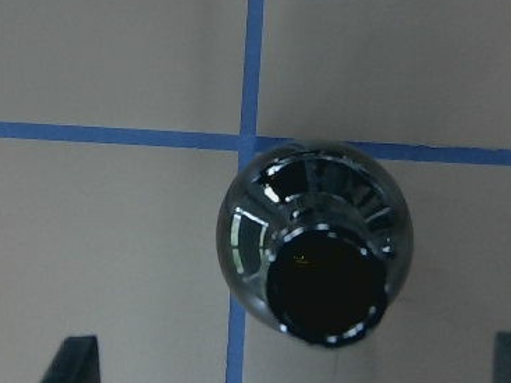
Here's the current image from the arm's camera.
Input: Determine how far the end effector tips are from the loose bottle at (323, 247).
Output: 4.0 centimeters
